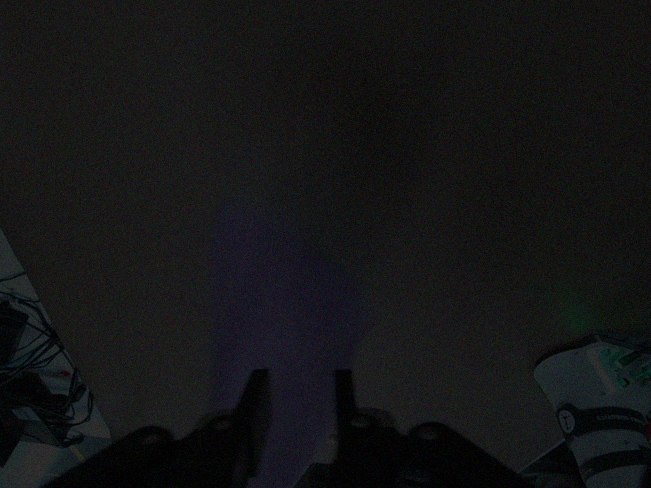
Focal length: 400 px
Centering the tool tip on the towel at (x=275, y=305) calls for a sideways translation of 3 cm left.
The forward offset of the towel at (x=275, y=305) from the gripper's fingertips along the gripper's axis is 16 cm.
